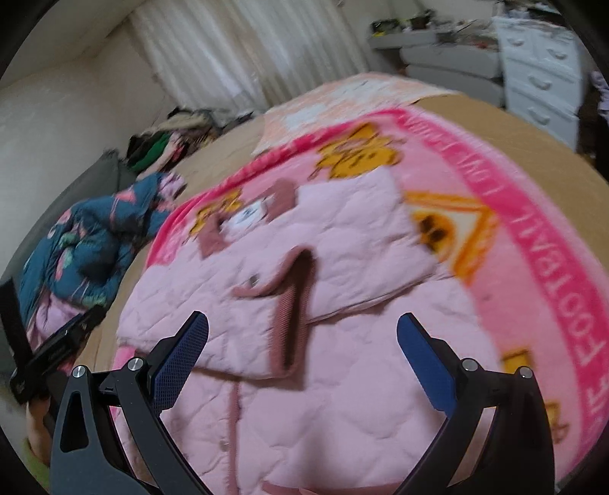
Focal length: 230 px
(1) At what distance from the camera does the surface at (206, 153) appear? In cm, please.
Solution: 135.0
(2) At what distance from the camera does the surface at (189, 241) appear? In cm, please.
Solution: 59.6
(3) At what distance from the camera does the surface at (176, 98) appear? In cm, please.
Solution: 196.0
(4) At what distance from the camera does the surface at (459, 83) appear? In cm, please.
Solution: 100.8
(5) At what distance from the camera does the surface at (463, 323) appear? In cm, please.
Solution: 17.0
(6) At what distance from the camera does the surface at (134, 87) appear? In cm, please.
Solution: 176.6
